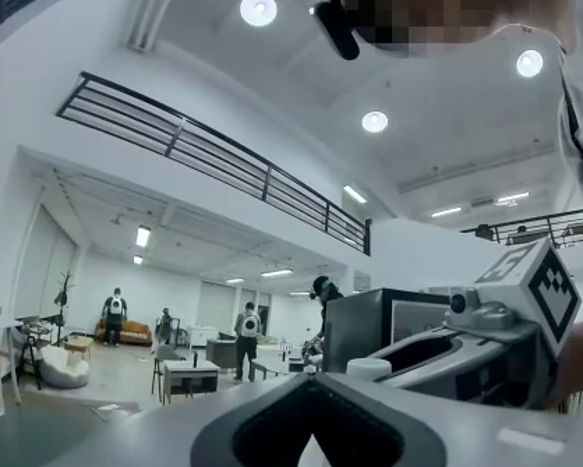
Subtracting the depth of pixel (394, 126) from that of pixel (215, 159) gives -1.72 m.
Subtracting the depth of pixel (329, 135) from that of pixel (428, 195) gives 1.52 m.
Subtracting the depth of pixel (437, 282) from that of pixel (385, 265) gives 1.07 m.
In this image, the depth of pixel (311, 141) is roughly 4.84 m.
